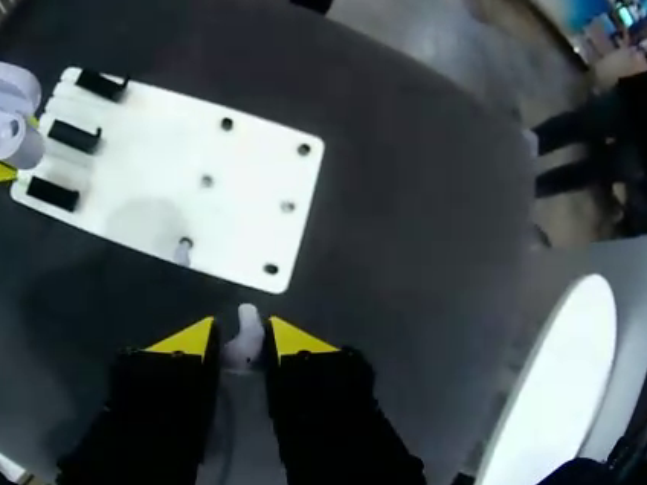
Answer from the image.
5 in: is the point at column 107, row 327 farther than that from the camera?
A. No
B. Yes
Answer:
B. Yes
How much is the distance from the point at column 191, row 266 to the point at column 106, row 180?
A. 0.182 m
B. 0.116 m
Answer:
B. 0.116 m
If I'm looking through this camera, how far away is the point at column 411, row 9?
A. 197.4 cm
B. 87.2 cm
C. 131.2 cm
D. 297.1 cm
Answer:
C. 131.2 cm
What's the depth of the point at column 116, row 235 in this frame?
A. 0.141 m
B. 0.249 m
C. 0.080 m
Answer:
B. 0.249 m
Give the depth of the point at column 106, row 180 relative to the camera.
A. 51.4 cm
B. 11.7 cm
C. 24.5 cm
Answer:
C. 24.5 cm
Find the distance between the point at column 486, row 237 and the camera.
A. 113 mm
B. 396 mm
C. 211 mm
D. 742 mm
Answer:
B. 396 mm
